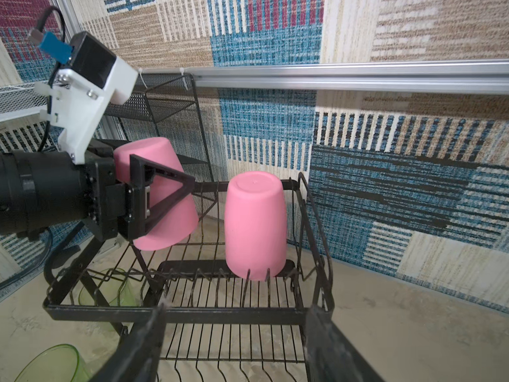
<question>Reading this photo left to right like a line of text, which comes first, the straight pink cup near (254, 225) or the tilted pink cup near (172, 227)?
a) the tilted pink cup
b) the straight pink cup</question>
<answer>a</answer>
<question>Suppose a caption reads 'the straight pink cup near (254, 225) appears on the right side of the tilted pink cup near (172, 227)'. Is the caption correct?
a) yes
b) no</question>
<answer>a</answer>
